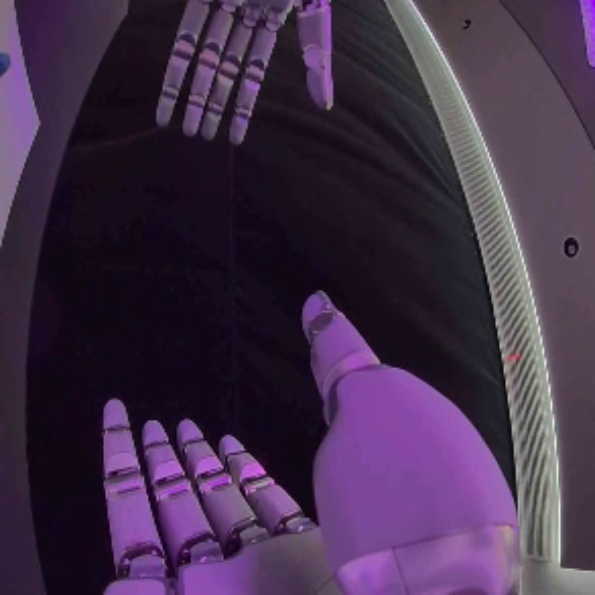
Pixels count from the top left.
1. Say the depth of the point at (423, 128). Measure in m. Leave out the unit.
1.375
2. How far away does the point at (299, 114) sit from the point where this was shot? Measure in m. Leave out the unit.
0.940
3. At what distance from the camera does the point at (173, 189) appear? Measure in m. Leave out the unit.
0.644
4. Which of the point at (502, 202) and the point at (159, 252) is at the greater distance from the camera?
point at (502, 202)
5. Is the point at (437, 279) nearer than 0.7 m to the camera or not? (Y/N)
N
6. How far away does the point at (464, 313) sit from the point where this was shot? Measure in m. Leave out the unit.
0.962
7. How far does the point at (423, 128) sit from the point at (173, 189)? Measure in m. Leave out the unit.
1.350
